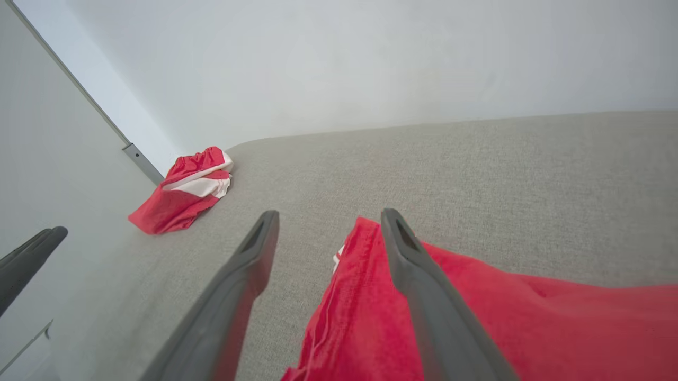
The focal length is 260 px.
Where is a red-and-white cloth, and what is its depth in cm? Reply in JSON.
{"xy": [192, 189], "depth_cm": 36.5}
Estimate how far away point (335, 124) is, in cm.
62.1
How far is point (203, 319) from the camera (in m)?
0.062
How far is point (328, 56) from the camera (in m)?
0.519
